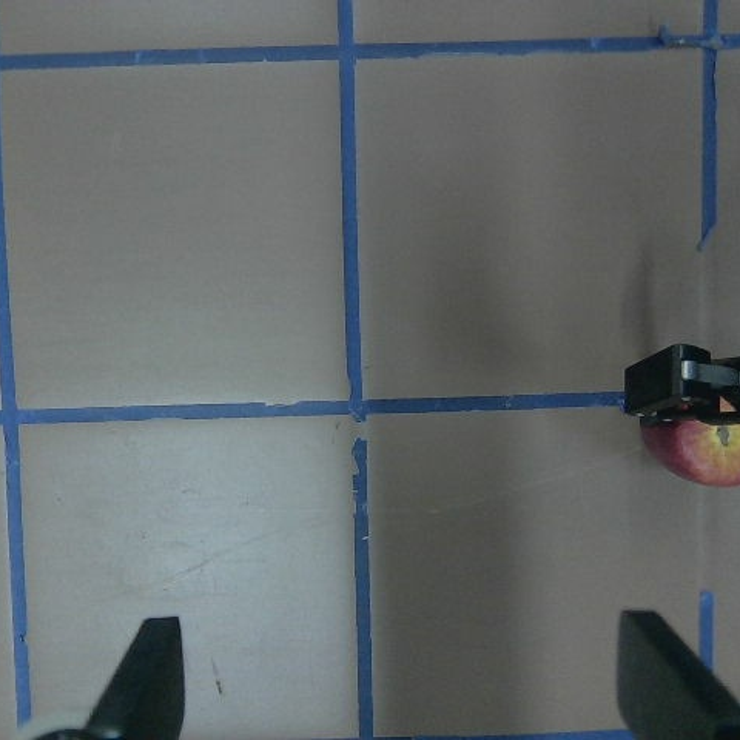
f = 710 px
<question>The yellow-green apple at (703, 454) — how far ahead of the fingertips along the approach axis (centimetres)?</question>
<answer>26.9 centimetres along the approach axis.</answer>
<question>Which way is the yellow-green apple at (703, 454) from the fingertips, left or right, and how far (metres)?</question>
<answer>Roughly 0.203 metres right.</answer>
